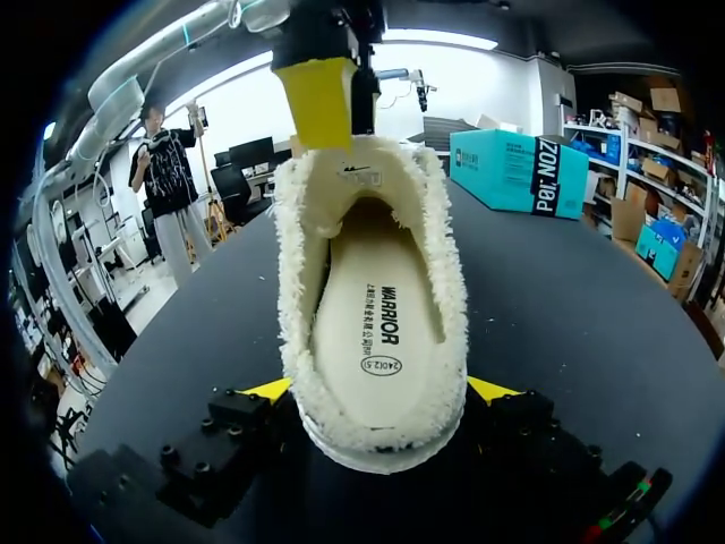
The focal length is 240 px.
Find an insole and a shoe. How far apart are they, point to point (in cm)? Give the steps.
Insole: at (380, 323), depth ≈ 10.6 cm
Shoe: at (374, 443), depth ≈ 5.7 cm
Gap across the image ≈ 2.8 cm
Depth gap = 10.6 − 5.7 = 4.9 cm
Distance = √(gap across the image² + depth gap²) = √(2.8² + 4.9²) = 5.6 cm
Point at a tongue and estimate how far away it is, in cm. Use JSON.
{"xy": [357, 183], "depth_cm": 12.5}
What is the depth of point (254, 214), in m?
2.10
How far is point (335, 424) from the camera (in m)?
0.06
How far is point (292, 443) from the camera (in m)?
0.09
